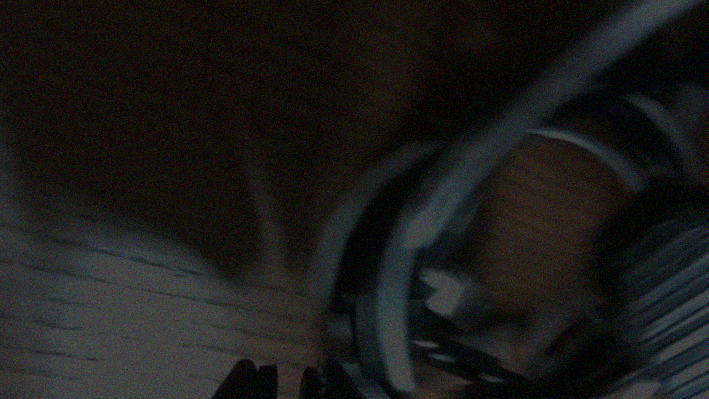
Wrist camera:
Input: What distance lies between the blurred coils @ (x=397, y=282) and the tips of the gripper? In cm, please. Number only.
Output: 4.0
